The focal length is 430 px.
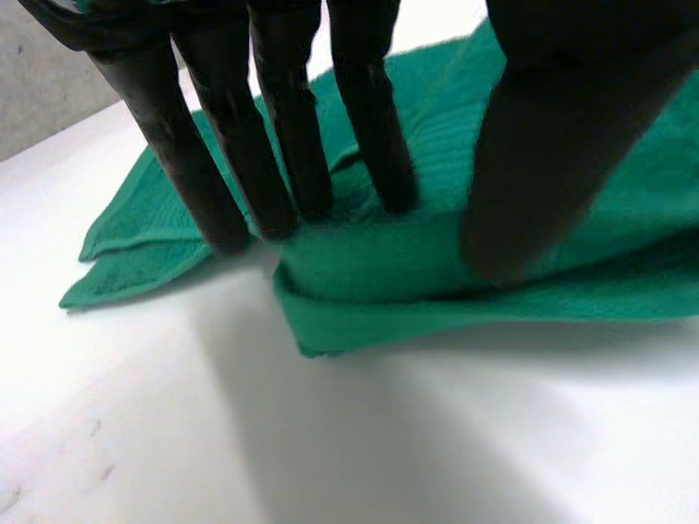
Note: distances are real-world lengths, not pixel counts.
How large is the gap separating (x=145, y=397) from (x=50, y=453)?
4.2 centimetres

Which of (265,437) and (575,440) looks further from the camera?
(265,437)

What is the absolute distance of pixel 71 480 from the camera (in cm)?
15.8

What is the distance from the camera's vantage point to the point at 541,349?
140mm

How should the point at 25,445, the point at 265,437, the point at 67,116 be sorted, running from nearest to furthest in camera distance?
1. the point at 265,437
2. the point at 25,445
3. the point at 67,116

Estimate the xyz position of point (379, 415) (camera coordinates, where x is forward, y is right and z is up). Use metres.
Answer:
(0.140, 0.009, -0.049)

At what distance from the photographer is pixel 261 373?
0.550 ft

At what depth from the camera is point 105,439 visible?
0.17 metres

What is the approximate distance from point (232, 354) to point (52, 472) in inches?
3.13

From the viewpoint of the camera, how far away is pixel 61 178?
0.43 m

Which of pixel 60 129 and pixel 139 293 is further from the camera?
pixel 60 129

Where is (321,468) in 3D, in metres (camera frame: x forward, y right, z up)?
(0.133, -0.009, -0.063)

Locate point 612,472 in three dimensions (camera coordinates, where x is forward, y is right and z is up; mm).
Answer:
(111, 69, -54)

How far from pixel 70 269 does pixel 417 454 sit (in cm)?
25.9

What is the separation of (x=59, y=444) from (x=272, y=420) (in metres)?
0.10

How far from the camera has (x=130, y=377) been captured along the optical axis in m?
0.19

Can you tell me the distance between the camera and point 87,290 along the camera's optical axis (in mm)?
244

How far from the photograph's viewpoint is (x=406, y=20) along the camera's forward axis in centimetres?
44.6

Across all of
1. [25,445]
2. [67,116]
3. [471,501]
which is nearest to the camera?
[471,501]

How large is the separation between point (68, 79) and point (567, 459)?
2.306 feet

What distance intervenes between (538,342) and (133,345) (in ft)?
0.58

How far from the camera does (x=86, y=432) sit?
0.568ft

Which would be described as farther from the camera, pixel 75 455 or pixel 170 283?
pixel 170 283
